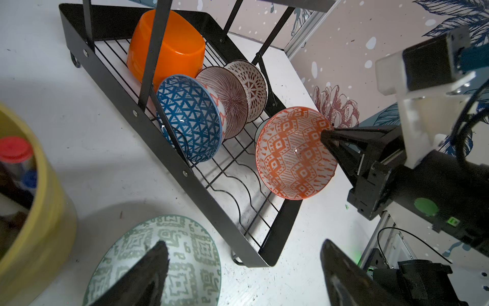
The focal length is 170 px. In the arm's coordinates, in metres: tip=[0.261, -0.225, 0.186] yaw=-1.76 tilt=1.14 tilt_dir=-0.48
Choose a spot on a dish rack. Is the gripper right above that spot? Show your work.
Dish rack: at (250, 216)
Where the gripper would land: (182, 260)
Gap right in the image ≈ 0.125 m
Gap up in the image ≈ 0.068 m
Image right, in the arm's axes = (cos(yaw), sin(yaw)) = (cos(-1.76), sin(-1.76)) = (-0.188, -0.982)
Image up, in the arm's axes = (-sin(yaw), cos(yaw)) = (0.982, -0.188)
Move = gap right × image right + gap up × image up = 0.125 × (-0.188, -0.982) + 0.068 × (0.982, -0.188) = (0.043, -0.136) m
New position = tip + move = (0.261, -0.225) + (0.043, -0.136) = (0.304, -0.361) m
Distance to move = √(0.043² + (-0.136)²) = 0.143 m
Lined up (within 0.02 m)? 0.143 ≥ 0.02, so no
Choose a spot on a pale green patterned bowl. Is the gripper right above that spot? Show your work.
Pale green patterned bowl: at (192, 282)
Where the gripper would land: (182, 260)
Gap right in the image ≈ 0.016 m
Gap up in the image ≈ -0.017 m
Image right, in the arm's axes = (cos(yaw), sin(yaw)) = (cos(-1.76), sin(-1.76)) = (-0.188, -0.982)
Image up, in the arm's axes = (-sin(yaw), cos(yaw)) = (0.982, -0.188)
Move = gap right × image right + gap up × image up = 0.016 × (-0.188, -0.982) + (-0.017) × (0.982, -0.188) = (-0.020, -0.013) m
New position = tip + move = (0.261, -0.225) + (-0.020, -0.013) = (0.241, -0.238) m
Distance to move = √((-0.020)² + (-0.013)²) = 0.024 m
Lined up (within 0.02 m)? 0.024 ≥ 0.02, so no
